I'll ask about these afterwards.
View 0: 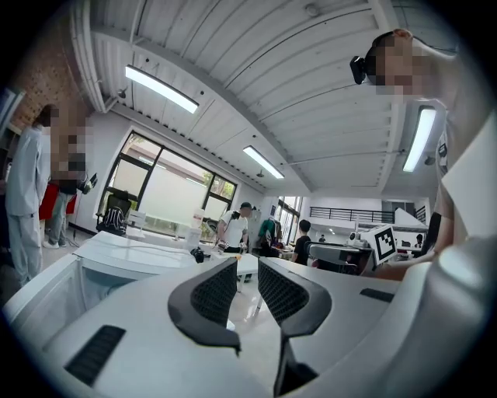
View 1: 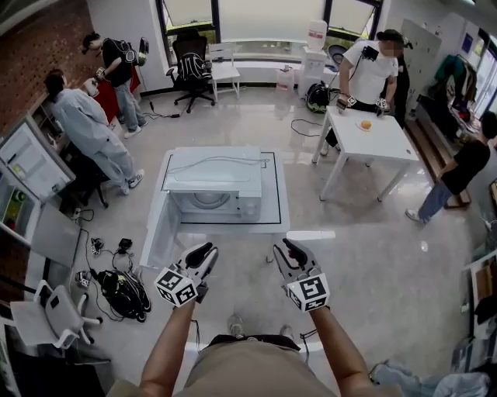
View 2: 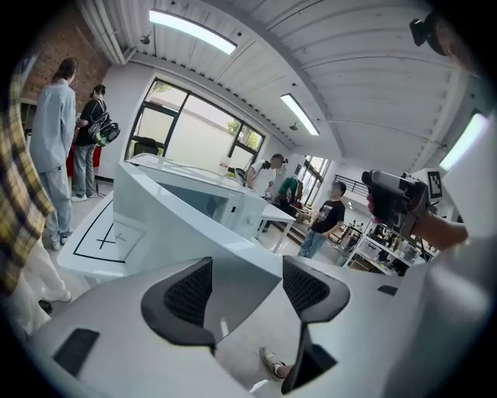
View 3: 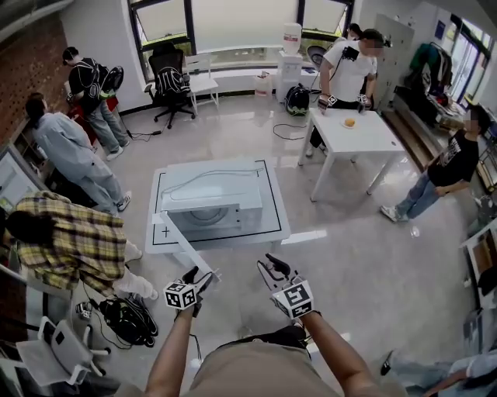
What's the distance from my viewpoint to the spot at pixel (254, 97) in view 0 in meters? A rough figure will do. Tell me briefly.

Somewhere near 1.3 m.

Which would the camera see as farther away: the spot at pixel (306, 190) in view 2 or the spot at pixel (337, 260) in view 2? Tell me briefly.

My answer is the spot at pixel (306, 190) in view 2.

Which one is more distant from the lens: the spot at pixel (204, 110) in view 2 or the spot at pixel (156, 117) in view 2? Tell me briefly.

That's the spot at pixel (204, 110) in view 2.

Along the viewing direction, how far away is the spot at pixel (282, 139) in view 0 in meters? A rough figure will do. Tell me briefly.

Around 2.0 m.

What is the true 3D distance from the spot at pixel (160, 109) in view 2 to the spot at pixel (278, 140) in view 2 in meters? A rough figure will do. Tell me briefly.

Estimated: 3.7 m.

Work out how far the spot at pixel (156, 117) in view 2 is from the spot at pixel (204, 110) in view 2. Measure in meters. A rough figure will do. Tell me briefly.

About 1.2 m apart.

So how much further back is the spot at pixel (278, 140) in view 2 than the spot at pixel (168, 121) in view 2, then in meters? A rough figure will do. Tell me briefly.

Roughly 1.6 m.

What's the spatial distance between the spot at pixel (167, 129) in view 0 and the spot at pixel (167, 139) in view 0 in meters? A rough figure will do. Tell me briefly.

Roughly 0.3 m.

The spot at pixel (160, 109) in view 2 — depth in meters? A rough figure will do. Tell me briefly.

Depth: 2.0 m.

